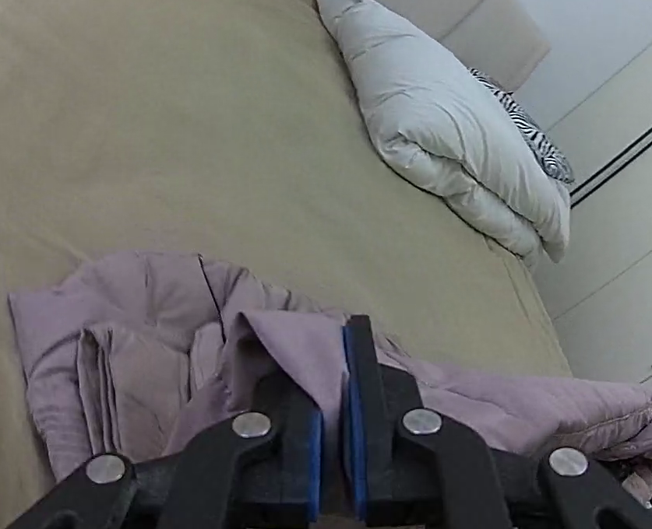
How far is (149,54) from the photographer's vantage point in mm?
549

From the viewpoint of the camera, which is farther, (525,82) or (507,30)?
(525,82)

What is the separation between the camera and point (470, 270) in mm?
1000

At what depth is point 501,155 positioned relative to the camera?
107.0 cm

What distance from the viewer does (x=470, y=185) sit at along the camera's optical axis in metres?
1.09

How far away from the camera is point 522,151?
1.12 metres

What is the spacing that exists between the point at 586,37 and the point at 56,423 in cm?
237.8

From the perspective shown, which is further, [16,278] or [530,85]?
[530,85]

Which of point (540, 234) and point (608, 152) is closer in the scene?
point (540, 234)

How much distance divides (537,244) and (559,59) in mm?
1096

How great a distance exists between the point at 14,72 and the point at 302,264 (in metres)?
0.38

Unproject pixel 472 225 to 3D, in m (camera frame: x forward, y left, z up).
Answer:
(1.203, -0.381, 0.095)

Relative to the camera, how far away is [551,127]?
2196 mm

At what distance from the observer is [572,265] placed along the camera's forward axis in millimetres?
1911

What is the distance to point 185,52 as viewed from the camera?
62.7cm

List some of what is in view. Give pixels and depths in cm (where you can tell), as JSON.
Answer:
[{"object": "beige bed", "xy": [18, 102], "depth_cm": 34.4}, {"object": "zebra-print pillow", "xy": [540, 141]}, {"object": "folded white duvet", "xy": [454, 125], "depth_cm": 97.9}, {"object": "mauve quilted jacket", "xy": [142, 359], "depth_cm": 25.8}]

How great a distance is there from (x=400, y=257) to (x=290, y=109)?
316 mm

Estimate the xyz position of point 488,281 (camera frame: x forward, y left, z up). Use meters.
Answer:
(1.043, -0.368, -0.044)
